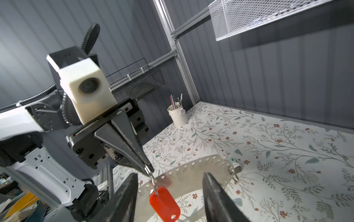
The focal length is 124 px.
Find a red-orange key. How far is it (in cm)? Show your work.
Position in the image: (164, 203)
Endpoints: (156, 211), (174, 200)
Span in pixels = √((174 - 156)² + (211 - 200)²) = 21 px
Real span ≈ 2.1 cm
Depth = focal length · real span / span in pixels = 124 · 2.1 / 21 = 12.4 cm
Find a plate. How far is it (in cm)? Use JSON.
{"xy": [191, 168], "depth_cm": 14.2}
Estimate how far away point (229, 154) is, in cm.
46.5
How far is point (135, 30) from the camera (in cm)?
71.6
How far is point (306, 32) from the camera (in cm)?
34.7
